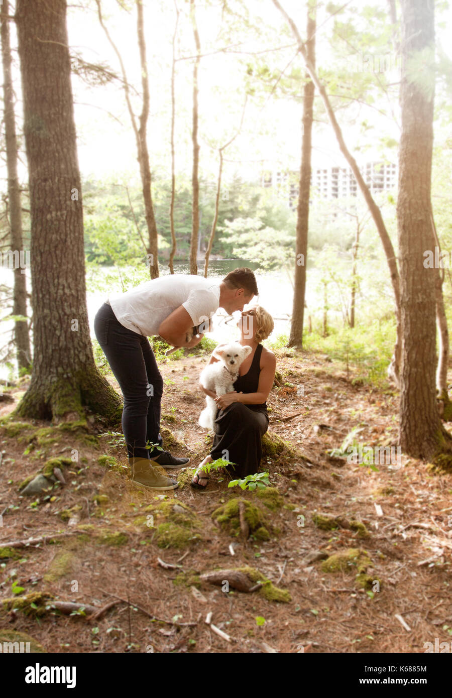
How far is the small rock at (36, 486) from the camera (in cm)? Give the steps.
Endpoints: (22, 495), (43, 475)
Real size: about 23.5 cm
Size in the image = sqrt((43 - 22)^2 + (495 - 475)^2) = 29 px
Focal length: about 430 px
Distance from the camera = focal length * real size / size in the image = 430 * 23.5 / 29 = 348.4 cm
